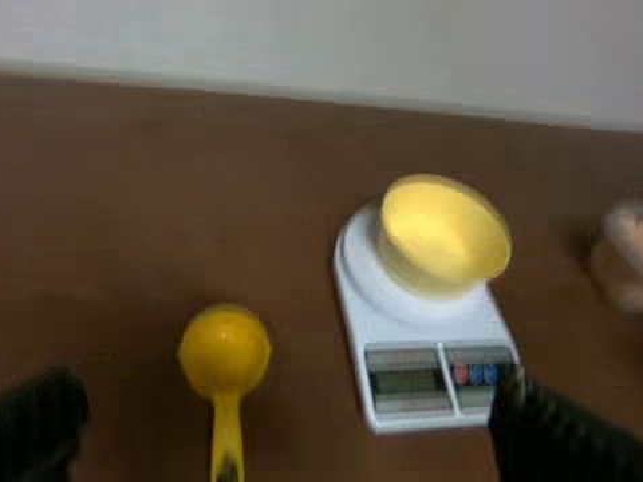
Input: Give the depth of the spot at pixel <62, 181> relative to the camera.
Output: 46 cm
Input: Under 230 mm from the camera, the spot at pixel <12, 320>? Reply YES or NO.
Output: NO
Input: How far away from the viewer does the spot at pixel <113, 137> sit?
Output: 53 cm
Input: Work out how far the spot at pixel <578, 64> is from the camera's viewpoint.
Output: 71 cm
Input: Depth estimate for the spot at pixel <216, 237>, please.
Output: 45 cm
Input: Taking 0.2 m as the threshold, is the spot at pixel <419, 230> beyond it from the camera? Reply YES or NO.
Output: YES
